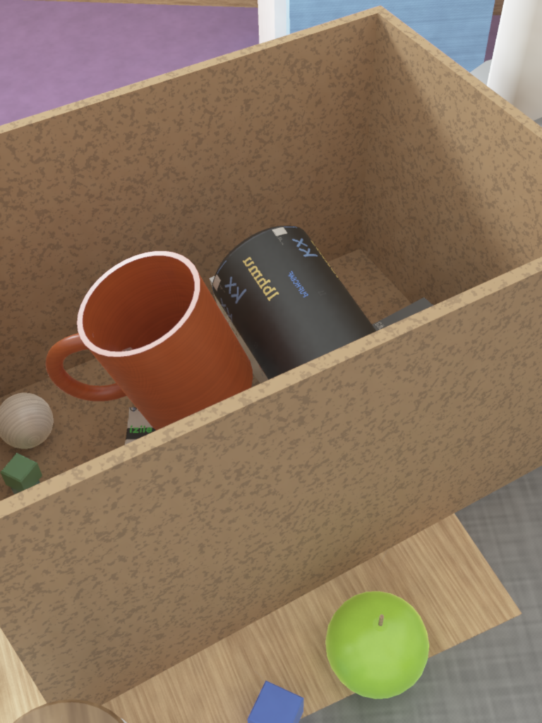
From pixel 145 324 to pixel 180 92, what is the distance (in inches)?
6.03

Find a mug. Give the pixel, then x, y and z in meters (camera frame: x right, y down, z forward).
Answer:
(167,364), at (-0.056, 0.002, 0.473)

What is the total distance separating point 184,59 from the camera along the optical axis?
258.9 cm

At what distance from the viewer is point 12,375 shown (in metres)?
0.660

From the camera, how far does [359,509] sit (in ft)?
1.699

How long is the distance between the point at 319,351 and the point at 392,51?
0.759 feet

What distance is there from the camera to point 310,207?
0.701 m

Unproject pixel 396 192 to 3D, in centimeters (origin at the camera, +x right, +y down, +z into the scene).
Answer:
(9.7, -13.0, 67.4)

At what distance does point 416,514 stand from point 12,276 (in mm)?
313

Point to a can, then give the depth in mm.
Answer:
[286, 300], 535 mm

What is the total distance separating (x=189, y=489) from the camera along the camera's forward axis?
409 millimetres

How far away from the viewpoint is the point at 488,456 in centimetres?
56.3

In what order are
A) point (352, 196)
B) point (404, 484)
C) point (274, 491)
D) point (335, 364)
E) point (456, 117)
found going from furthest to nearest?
1. point (352, 196)
2. point (456, 117)
3. point (404, 484)
4. point (274, 491)
5. point (335, 364)

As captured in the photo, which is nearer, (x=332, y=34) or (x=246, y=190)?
(x=332, y=34)

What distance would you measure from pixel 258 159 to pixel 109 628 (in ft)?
1.133

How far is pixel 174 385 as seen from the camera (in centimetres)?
48.7

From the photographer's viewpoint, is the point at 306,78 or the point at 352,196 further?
the point at 352,196

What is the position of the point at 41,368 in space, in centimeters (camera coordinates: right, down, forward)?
(-17.5, 0.6, 67.0)

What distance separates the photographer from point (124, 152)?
0.575 m
